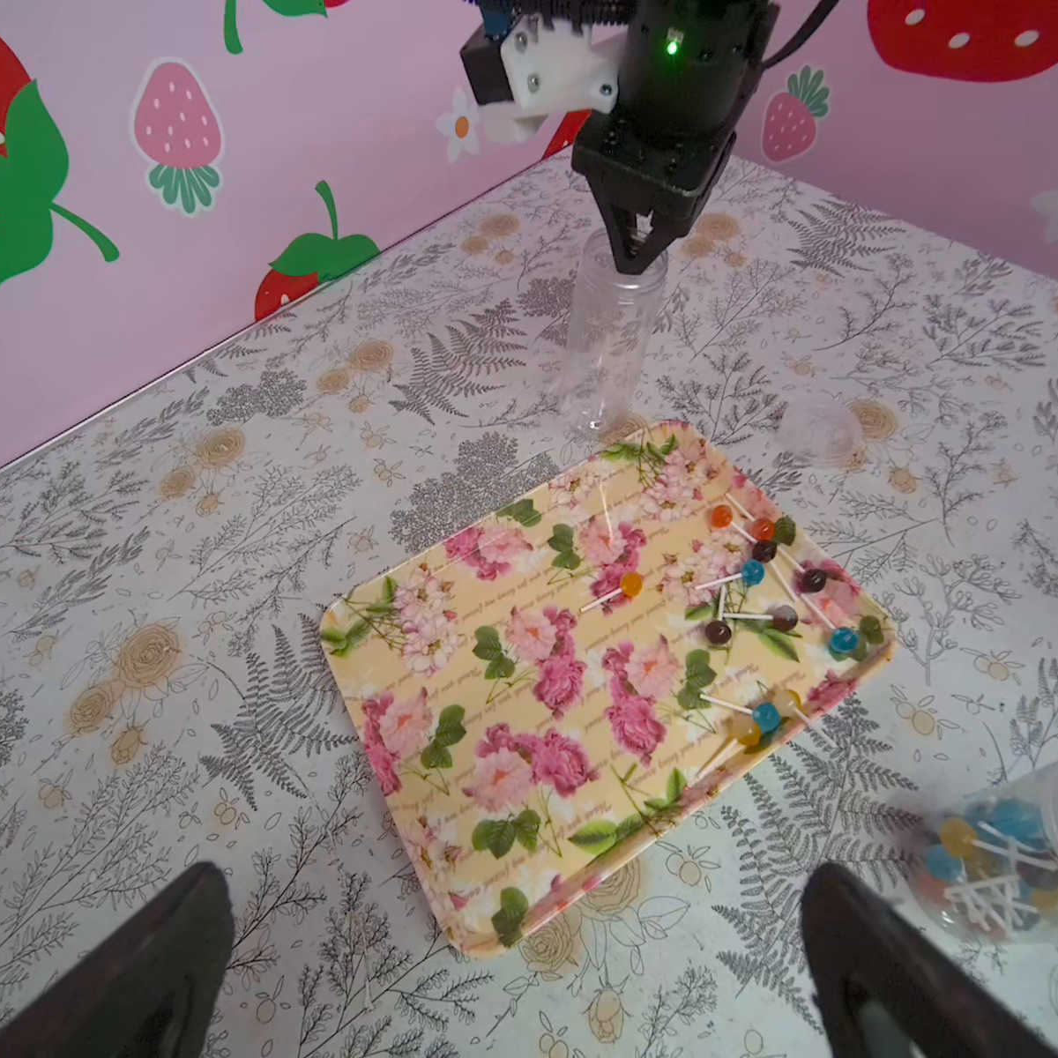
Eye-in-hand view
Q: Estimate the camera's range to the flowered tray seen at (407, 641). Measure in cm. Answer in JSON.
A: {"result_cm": 37.1}
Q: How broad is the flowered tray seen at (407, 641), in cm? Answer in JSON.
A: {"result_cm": 29.3}
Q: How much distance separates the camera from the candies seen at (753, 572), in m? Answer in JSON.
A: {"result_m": 0.366}
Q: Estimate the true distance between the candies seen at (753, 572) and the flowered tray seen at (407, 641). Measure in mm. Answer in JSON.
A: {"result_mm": 219}
